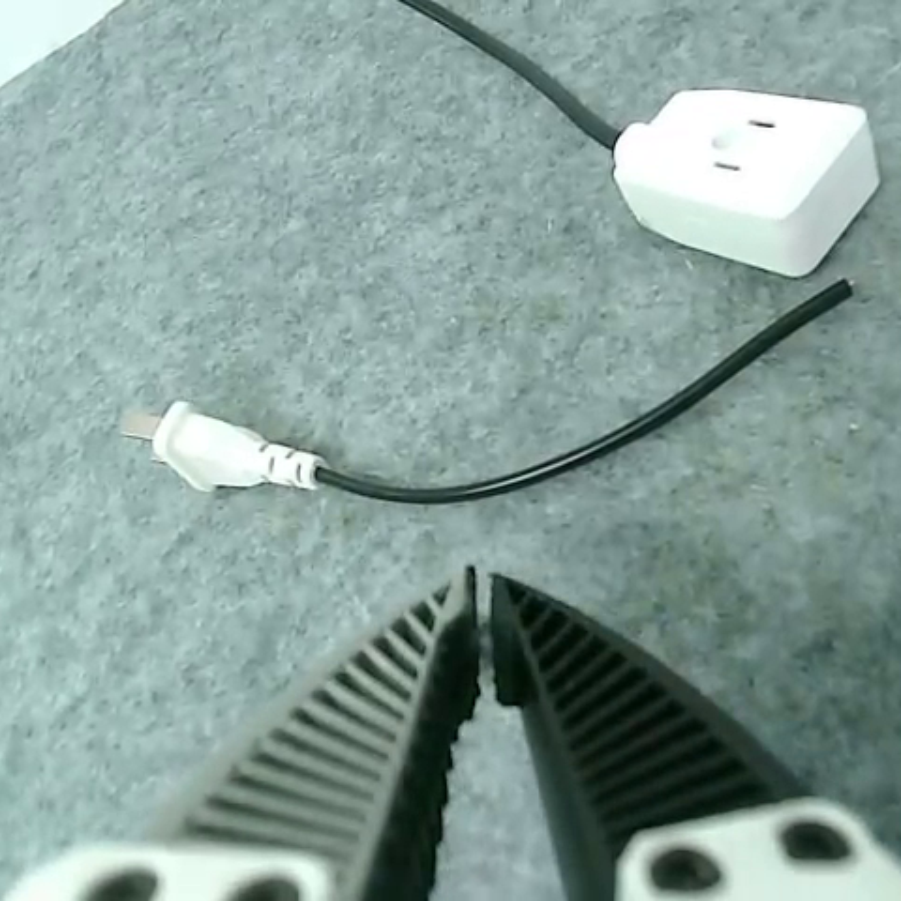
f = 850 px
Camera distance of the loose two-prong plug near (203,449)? around 8.1 inches
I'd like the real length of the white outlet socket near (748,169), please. around 2.1 inches
